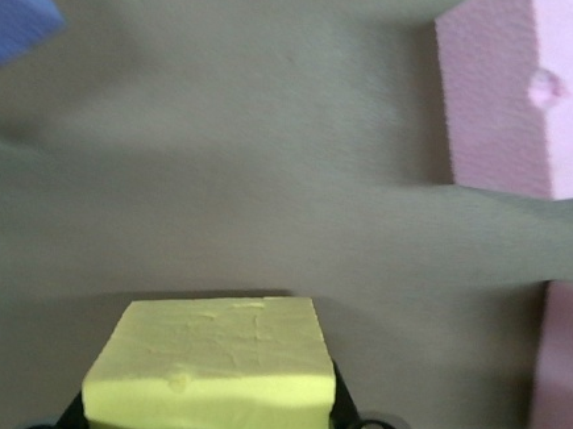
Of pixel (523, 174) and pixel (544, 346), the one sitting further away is pixel (544, 346).
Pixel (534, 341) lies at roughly 20.1 cm from the camera.
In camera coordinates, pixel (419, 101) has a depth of 18.2 cm.
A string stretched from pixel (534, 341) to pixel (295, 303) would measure 9.5 cm.
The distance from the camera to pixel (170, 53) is 17.5 cm.
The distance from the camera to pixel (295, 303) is 17.6 cm.
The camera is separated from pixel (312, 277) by 19.0 cm.
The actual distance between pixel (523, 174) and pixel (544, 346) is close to 8.9 cm.
